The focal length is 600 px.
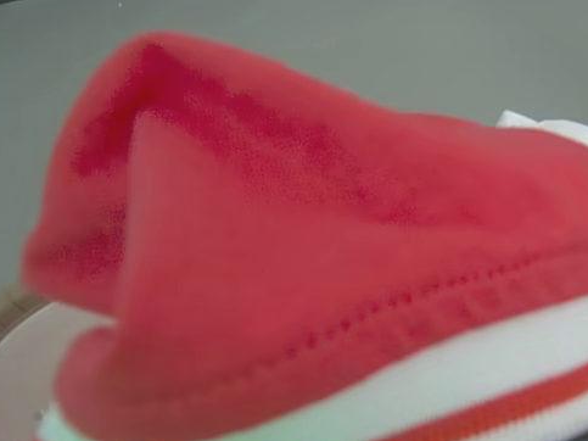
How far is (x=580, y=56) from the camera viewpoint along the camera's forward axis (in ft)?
1.383

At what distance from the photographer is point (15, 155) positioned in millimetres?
425

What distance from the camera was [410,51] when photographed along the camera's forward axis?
0.434 m

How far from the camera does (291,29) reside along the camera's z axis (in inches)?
17.64

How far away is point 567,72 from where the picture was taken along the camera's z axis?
0.417 metres

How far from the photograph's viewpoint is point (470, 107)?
0.413m

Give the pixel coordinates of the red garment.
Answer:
(378, 266)

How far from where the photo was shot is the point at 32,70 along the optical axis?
44.9 cm
